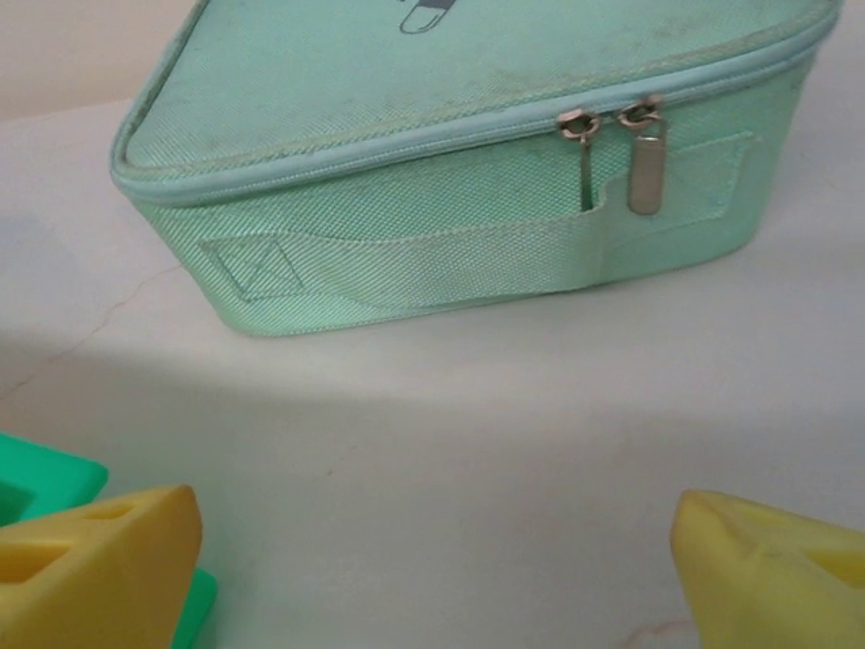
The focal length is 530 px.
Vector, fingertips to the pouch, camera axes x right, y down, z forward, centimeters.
(0.4, -7.4, 8.3)
